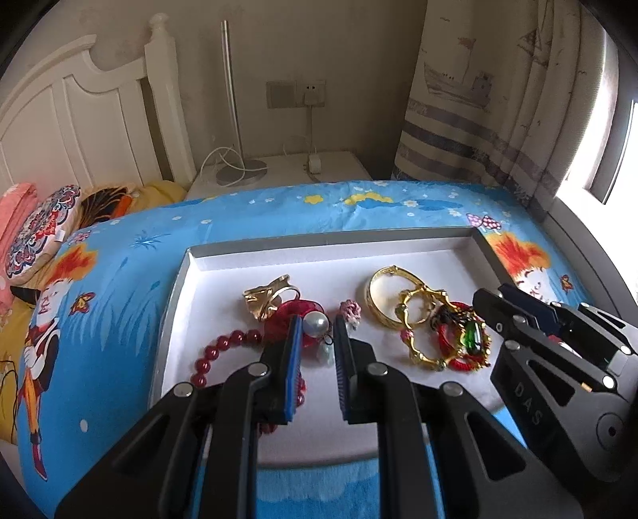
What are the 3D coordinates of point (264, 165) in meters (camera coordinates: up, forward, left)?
(0.285, 0.667, 0.157)

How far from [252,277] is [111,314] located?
0.517 feet

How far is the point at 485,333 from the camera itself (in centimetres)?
16.6

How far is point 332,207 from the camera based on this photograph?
28.0 centimetres

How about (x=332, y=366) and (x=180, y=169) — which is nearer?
(x=332, y=366)

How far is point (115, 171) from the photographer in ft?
1.94

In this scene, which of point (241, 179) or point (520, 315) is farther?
point (241, 179)

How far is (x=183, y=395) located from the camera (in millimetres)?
61

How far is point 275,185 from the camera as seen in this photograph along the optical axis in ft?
1.97

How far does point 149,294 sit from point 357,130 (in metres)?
0.75

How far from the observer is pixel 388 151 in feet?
2.56

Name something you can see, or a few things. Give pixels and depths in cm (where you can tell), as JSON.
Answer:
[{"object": "red bead bracelet", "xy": [223, 347]}, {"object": "tray", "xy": [319, 244], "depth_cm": 21.7}]

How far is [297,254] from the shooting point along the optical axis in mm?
219

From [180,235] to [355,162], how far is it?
0.60 meters

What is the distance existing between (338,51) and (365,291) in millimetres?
712

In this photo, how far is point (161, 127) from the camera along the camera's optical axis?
1.740 ft

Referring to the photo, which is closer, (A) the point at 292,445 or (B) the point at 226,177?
(A) the point at 292,445

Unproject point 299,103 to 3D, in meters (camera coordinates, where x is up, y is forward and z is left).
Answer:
(0.482, 0.630, 0.055)
